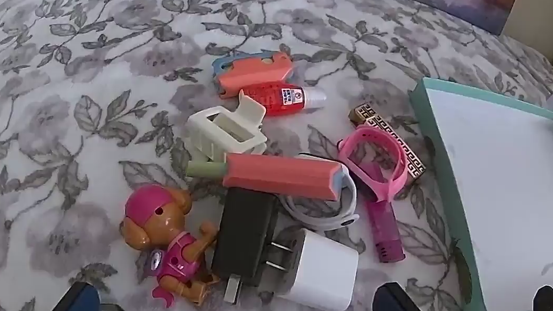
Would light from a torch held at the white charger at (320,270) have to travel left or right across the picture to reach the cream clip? Left.
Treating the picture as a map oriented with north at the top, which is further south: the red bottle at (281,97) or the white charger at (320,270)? The white charger.
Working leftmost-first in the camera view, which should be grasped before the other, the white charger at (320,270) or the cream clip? The cream clip.
